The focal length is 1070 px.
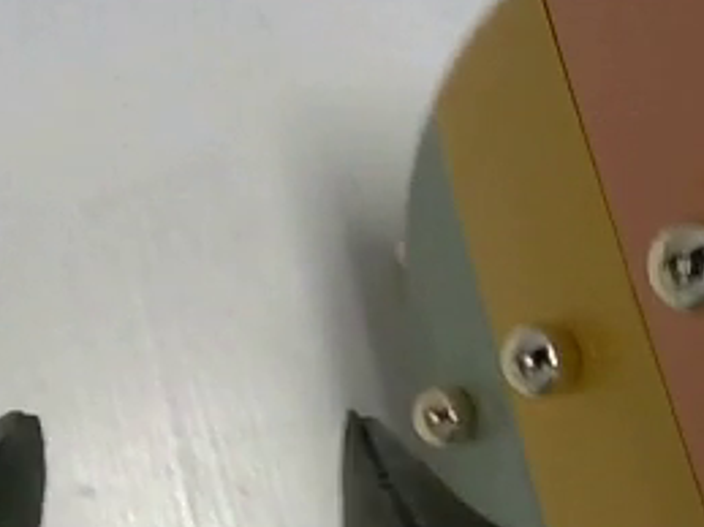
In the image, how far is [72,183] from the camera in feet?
1.46

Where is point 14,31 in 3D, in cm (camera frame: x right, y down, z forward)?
(-14.9, -10.3, 46.3)

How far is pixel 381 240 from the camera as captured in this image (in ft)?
1.56

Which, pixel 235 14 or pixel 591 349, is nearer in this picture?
pixel 591 349

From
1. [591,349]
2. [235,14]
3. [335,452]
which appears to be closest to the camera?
[591,349]

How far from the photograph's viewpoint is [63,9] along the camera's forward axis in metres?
0.47

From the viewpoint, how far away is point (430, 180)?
400 mm

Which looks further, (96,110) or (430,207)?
(96,110)

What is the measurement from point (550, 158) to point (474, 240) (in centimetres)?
5.4

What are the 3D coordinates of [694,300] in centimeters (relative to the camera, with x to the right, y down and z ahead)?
(7.8, 0.9, 25.3)

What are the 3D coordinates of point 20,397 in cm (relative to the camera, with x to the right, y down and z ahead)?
(-13.0, 5.3, 40.4)

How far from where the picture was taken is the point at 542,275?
330 mm

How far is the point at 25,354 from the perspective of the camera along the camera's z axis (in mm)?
411

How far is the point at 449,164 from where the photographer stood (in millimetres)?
381

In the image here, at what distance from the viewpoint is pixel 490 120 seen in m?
0.35

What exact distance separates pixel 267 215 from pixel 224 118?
0.05 meters

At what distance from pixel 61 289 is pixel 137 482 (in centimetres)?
8.5

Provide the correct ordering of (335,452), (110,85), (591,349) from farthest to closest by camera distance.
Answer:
(110,85)
(335,452)
(591,349)

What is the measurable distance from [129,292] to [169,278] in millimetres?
18

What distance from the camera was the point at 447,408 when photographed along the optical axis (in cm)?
38.6

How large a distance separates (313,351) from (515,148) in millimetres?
146

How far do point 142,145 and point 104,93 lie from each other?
0.097 feet

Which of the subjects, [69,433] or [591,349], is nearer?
[591,349]
